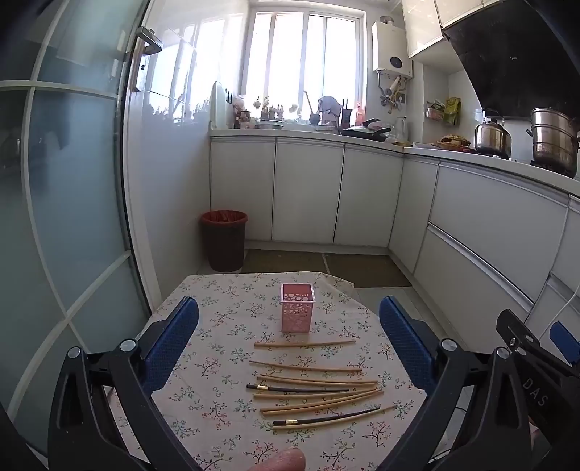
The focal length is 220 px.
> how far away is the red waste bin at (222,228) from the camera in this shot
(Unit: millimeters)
~1100 mm
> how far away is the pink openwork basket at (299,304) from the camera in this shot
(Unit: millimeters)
~476 mm
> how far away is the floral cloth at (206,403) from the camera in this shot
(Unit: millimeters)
~306 mm
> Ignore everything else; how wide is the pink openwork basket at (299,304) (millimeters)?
~69 mm
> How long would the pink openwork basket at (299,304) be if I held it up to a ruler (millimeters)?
~120 mm
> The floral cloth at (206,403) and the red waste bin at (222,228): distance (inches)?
~35.0 in
